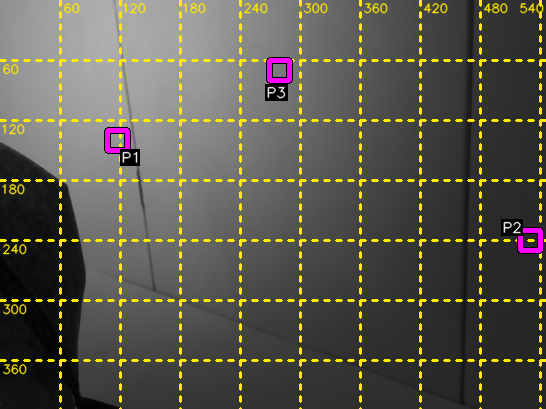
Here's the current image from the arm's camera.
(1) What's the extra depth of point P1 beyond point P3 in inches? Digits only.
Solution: 6.5
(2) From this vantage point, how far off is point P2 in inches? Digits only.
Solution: 12.2
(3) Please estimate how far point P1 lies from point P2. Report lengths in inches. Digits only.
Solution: 16.7
